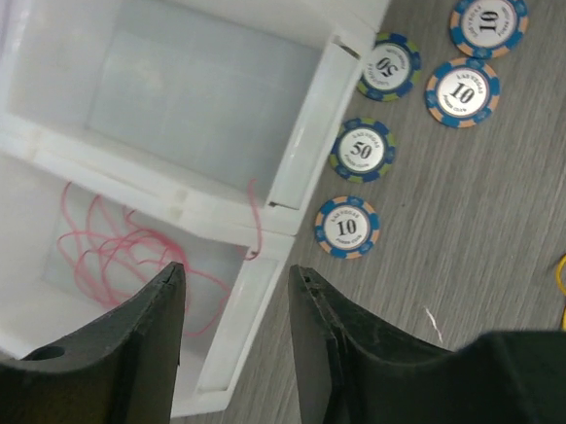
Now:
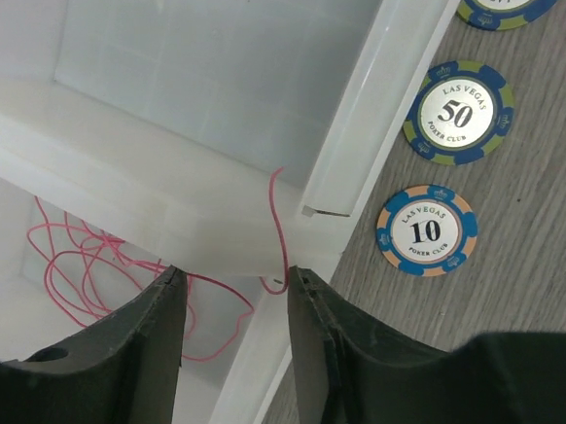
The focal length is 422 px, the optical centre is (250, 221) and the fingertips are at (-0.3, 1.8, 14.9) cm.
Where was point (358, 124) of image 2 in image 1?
[300, 150]
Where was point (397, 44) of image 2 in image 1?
[323, 104]
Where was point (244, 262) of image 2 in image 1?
[233, 232]
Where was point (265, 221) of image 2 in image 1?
[247, 207]
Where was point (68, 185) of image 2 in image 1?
[121, 184]
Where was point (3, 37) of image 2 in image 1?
[63, 95]
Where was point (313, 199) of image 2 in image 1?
[276, 196]
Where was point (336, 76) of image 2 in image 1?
[288, 124]
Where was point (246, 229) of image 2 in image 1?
[236, 211]
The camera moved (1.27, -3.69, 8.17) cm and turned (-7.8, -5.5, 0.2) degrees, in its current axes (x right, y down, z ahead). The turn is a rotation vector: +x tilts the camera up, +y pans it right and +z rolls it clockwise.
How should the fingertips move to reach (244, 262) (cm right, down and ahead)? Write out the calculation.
Same point in image 1: (233, 232)
Lens distortion: small
With the camera's turn undone = (233, 232) rotated by (7.8, 5.5, -0.2) degrees = (274, 174)
Parallax in y = 174 − 262 = -88 px
Pixels from centre = 174 − 221 = -47 px
Depth = (focal length × move down − pixels from centre × move ahead) / parallax = (422 × (-3.69) − (-47) × 8.17) / (-88) = (-1557.18 − (-383.99)) / (-88) = -1173.19 / (-88) = 13.3 cm
Right of the camera = (x − centre x) × depth / focal length = (244 − 250) × 13.3 / 422 = -0.2 cm
Down from the camera = (y − centre y) × depth / focal length = (262 − 221) × 13.3 / 422 = 1.3 cm
From the fingertips = (right, down, depth) − fingertips = (-0.2, 1.3, 13.3) − (-0.3, 1.8, 14.9) = (0.1, -0.5, -1.6) cm
Is that point where the fingertips would close? maybe
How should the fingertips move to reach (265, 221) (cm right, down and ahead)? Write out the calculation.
Same point in image 1: (247, 207)
Lens distortion: small
With the camera's turn undone = (247, 207) rotated by (7.8, 5.5, -0.2) degrees = (288, 149)
Parallax in y = 149 − 221 = -72 px
Pixels from centre = 149 − 221 = -72 px
Depth = (focal length × move down − pixels from centre × move ahead) / parallax = (422 × (-3.69) − (-72) × 8.17) / (-72) = (-1557.18 − (-588.24)) / (-72) = -968.94 / (-72) = 13.5 cm
Right of the camera = (x − centre x) × depth / focal length = (265 − 250) × 13.5 / 422 = 0.5 cm
Down from the camera = (y − centre y) × depth / focal length = (221 − 221) × 13.5 / 422 = 0.0 cm
From the fingertips = (right, down, depth) − fingertips = (0.5, 0.0, 13.5) − (-0.3, 1.8, 14.9) = (0.8, -1.8, -1.4) cm
Is that point where the fingertips would close? no
